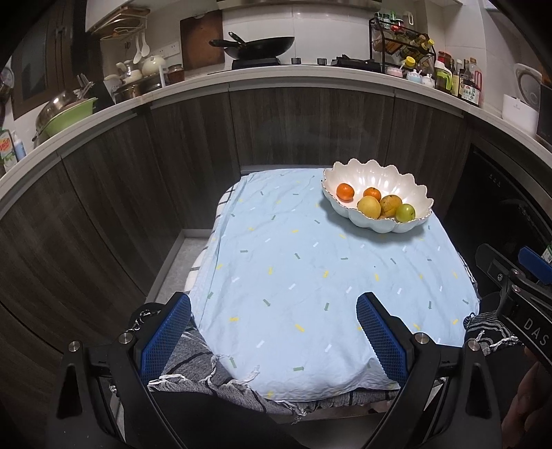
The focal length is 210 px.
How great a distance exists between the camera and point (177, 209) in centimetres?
99.2

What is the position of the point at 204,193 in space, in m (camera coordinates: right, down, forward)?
(-0.315, -0.185, 0.917)

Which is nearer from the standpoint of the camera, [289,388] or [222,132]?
[289,388]

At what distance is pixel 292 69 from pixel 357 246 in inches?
22.36

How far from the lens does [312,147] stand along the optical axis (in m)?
0.731

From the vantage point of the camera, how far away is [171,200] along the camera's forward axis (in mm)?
958

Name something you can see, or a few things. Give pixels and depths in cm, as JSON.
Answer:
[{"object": "light blue cloth", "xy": [311, 269], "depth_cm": 36.6}, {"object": "white scalloped bowl", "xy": [380, 180], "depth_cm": 53.5}, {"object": "striped grey cloth", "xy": [207, 380], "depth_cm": 19.1}]

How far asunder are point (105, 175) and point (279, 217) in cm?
58.9

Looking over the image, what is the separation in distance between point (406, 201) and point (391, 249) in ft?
0.613

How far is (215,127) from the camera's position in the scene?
2.303 feet

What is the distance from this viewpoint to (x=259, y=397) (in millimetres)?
196

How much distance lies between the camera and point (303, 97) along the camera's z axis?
1.984 ft

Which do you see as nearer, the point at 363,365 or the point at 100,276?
the point at 363,365

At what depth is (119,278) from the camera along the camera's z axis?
1.992 feet

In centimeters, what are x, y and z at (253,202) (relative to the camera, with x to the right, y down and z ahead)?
(-4.9, -7.9, 52.2)

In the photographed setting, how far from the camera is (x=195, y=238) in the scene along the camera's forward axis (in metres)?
1.138

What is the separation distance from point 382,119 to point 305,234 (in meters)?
0.559

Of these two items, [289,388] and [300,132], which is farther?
[300,132]
